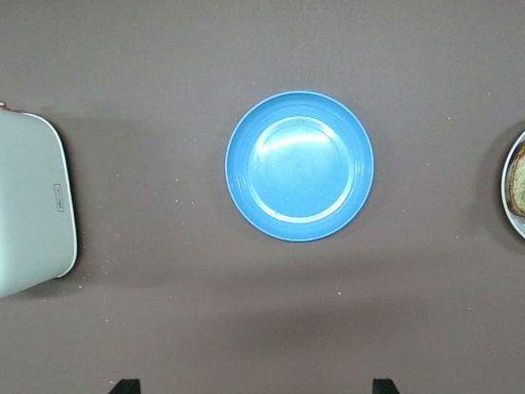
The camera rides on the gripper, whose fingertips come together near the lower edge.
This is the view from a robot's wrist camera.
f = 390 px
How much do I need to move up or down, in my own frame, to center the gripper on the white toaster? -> Up: 54 mm
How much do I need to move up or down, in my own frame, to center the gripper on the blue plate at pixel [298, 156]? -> Up: 142 mm
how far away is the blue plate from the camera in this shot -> 539 mm
